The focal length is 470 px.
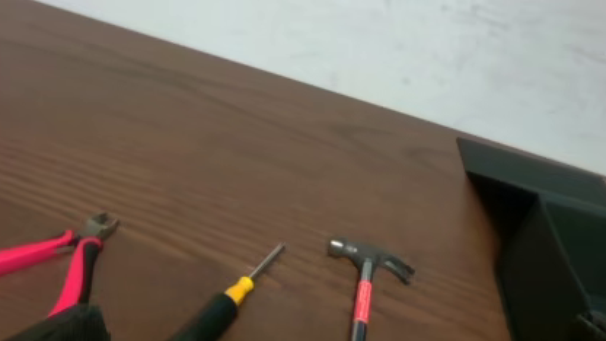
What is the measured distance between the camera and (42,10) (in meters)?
0.62

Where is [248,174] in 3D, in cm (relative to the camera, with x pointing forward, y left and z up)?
(42.7, 4.8, -0.3)

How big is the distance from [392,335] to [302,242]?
9.9 cm

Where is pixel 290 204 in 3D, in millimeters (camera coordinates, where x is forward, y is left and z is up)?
(404, 10, -29)

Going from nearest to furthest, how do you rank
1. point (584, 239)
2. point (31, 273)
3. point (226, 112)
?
point (31, 273)
point (584, 239)
point (226, 112)

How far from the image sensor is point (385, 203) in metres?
0.44

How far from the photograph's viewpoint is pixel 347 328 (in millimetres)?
307

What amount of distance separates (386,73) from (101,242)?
0.41m

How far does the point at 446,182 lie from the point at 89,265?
345 mm

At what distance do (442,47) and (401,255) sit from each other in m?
0.30

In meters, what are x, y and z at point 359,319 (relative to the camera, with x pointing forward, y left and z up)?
(0.303, -0.036, -0.096)

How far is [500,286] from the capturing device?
374mm

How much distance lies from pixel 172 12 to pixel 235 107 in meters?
0.18

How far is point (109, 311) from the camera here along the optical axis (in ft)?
0.93

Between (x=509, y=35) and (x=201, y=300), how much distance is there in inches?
17.92

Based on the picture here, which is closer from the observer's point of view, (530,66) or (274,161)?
(274,161)

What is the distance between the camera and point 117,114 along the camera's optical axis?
45.8 cm

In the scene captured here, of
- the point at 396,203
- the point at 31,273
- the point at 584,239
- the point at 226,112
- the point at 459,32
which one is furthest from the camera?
the point at 459,32

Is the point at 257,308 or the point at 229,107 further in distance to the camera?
the point at 229,107

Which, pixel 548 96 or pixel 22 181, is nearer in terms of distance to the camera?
pixel 22 181

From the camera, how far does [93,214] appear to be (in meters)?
0.34

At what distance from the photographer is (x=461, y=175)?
512mm

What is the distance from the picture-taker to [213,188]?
0.40 meters
